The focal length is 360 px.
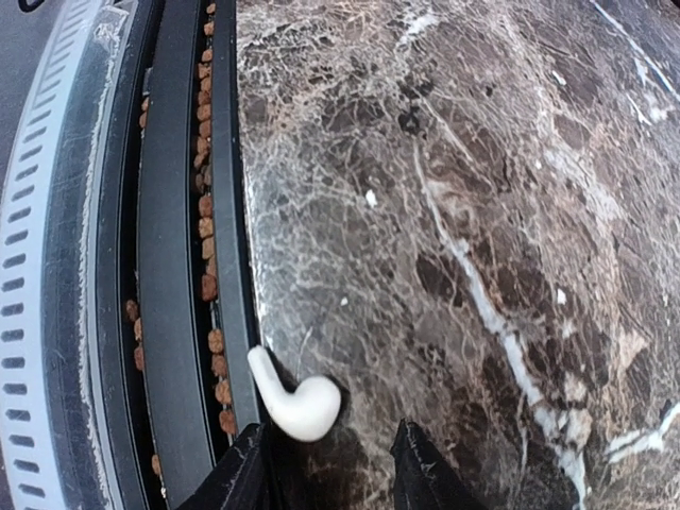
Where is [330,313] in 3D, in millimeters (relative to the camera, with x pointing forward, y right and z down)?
(107, 0, 17)

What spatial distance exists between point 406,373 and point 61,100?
0.648 feet

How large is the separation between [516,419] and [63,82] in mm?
248

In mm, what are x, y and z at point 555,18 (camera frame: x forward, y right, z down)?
(134, 115, -121)

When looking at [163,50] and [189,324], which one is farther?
[163,50]

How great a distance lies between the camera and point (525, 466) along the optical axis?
0.090 m

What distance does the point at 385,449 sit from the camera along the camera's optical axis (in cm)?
9.6

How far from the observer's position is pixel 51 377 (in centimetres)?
10.4

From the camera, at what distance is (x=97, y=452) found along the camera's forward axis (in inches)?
3.77

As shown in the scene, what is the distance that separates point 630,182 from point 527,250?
0.063 meters

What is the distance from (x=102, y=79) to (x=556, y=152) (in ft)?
0.659

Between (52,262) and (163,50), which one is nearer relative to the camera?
(52,262)

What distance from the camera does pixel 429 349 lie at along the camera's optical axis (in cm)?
10.2

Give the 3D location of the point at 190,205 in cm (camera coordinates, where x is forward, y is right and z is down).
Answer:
(12.1, -4.9, -1.8)

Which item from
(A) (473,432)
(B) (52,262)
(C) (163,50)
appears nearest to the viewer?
(A) (473,432)

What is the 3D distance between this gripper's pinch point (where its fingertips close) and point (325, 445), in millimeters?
5

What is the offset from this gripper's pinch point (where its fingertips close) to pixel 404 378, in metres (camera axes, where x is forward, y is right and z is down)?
(0.007, 0.021, -0.016)

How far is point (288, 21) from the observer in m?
0.139

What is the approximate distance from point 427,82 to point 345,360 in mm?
105

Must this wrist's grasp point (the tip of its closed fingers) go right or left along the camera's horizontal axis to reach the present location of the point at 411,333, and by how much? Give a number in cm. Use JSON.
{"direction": "right", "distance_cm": 2.4}

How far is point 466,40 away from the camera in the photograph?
13.1cm

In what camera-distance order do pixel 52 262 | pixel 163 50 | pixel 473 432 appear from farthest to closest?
pixel 163 50 > pixel 52 262 > pixel 473 432

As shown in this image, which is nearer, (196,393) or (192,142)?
(196,393)

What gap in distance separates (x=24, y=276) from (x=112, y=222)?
0.050m

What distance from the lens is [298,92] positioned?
0.420 ft

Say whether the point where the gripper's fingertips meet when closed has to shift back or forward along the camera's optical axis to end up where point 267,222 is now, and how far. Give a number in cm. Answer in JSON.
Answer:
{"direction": "forward", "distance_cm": 2.2}

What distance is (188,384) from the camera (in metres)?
0.104
